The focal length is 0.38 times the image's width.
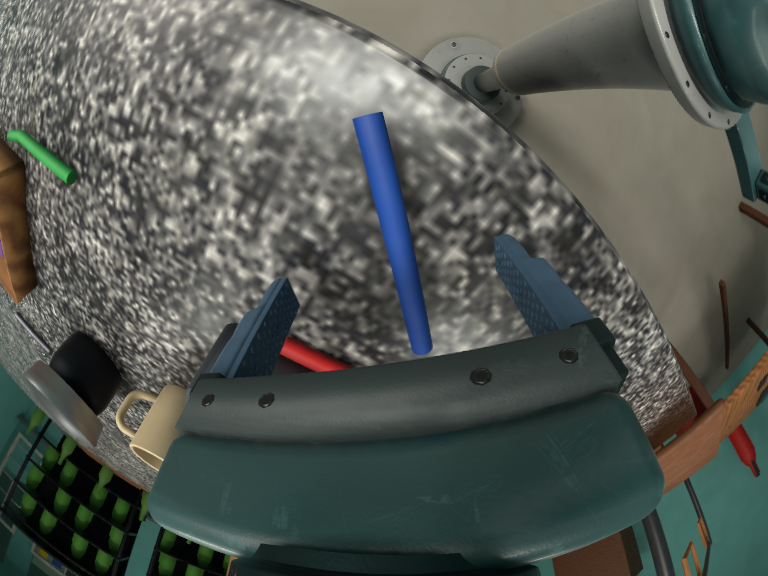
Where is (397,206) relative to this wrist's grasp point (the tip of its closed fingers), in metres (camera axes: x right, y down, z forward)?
(0.004, -0.035, -0.002)

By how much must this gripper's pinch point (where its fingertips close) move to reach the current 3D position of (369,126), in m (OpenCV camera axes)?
(-0.010, -0.070, -0.025)

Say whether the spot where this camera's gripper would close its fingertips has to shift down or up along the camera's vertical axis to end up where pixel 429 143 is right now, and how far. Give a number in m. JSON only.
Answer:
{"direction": "up", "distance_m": 0.071}

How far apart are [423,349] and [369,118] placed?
5.99 inches

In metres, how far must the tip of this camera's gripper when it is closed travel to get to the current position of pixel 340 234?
0.045

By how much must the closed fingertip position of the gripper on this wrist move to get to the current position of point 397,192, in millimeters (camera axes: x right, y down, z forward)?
(4, -42, -5)

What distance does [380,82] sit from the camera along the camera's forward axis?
0.127 meters

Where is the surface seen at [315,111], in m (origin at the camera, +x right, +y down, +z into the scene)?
(-0.037, -0.096, 0.136)

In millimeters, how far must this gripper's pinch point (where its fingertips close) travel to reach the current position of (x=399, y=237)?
21

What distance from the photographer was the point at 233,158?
0.149m

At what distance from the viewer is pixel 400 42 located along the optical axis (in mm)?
752

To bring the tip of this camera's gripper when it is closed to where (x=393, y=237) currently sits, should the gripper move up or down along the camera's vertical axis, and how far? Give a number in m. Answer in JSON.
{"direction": "up", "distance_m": 0.020}

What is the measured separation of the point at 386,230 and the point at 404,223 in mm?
11

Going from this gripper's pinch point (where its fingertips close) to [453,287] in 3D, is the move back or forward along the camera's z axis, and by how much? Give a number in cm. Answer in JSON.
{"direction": "forward", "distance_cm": 4.1}

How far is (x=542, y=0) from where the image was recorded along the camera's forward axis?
588mm

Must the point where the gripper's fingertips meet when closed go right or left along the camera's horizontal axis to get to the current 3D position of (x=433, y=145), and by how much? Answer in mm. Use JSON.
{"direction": "right", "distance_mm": 24}

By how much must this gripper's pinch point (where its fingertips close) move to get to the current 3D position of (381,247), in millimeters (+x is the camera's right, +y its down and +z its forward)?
(-5, -17, 27)

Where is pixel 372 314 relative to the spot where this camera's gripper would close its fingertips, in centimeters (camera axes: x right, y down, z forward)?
(-1.2, 2.7, 5.5)

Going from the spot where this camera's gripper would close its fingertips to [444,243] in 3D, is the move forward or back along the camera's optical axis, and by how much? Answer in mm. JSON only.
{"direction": "forward", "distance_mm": 24}
